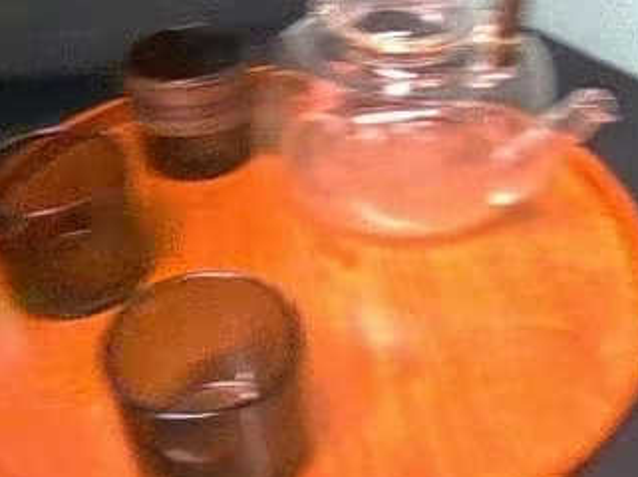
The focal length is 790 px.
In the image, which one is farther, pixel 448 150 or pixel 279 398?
pixel 448 150

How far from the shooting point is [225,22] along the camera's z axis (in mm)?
607

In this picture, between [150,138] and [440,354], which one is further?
[150,138]

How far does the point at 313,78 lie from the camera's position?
1.217ft

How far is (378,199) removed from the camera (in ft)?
1.190

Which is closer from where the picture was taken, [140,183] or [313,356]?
[313,356]

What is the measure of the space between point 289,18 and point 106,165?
0.288m

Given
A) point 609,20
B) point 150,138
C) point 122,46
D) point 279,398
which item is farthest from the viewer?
point 122,46

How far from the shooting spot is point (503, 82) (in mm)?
343

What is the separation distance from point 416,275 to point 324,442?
4.08 inches

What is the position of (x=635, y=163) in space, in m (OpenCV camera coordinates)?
(0.174, -0.041, 0.427)

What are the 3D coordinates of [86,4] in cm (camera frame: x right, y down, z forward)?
(-18.6, -18.6, 64.8)

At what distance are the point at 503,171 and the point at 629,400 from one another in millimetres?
115

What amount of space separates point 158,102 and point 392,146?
0.420 ft

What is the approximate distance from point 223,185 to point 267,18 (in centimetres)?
22.9

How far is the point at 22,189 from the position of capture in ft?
1.212

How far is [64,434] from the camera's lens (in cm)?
29.8

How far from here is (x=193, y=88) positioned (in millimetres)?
399

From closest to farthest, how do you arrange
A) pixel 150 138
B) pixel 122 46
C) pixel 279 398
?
pixel 279 398, pixel 150 138, pixel 122 46

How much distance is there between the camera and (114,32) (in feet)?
1.978

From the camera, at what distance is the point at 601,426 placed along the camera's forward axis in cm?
28.5

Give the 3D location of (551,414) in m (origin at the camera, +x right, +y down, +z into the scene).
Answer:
(0.090, 0.068, 0.294)

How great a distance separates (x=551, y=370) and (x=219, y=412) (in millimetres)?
149
